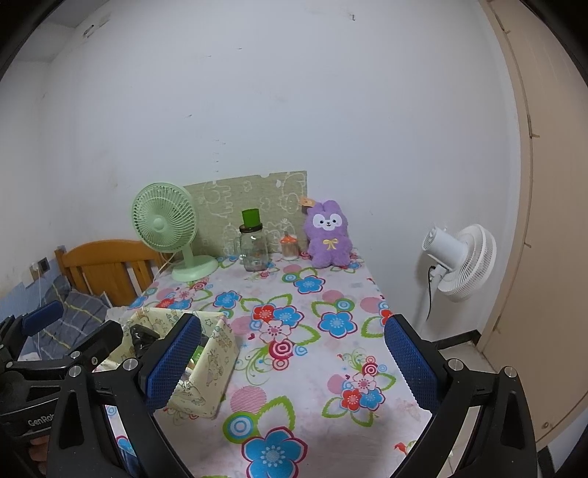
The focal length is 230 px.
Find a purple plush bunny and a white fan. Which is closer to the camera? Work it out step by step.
Purple plush bunny: pixel (325, 226), depth ≈ 68.5 cm
White fan: pixel (466, 257), depth ≈ 59.3 cm
Compare the depths: 59.3 < 68.5
Answer: white fan
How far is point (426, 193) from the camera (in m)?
0.73
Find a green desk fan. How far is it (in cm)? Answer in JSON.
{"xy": [164, 213], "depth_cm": 54.7}
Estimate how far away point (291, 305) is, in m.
0.52
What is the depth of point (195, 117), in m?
0.64
